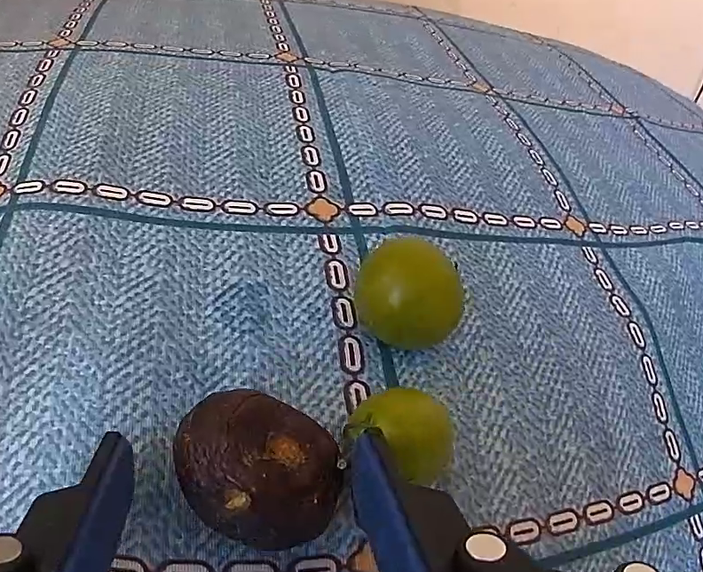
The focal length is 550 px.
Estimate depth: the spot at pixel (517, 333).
Maybe 19.5 cm.
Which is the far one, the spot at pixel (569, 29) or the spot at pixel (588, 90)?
The spot at pixel (569, 29), I'd say.
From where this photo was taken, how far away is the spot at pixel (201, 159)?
About 21.2 cm.
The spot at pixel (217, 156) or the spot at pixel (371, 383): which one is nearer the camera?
The spot at pixel (371, 383) is the nearer one.
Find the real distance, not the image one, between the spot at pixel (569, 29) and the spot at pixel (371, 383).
That's roughly 119.2 cm.
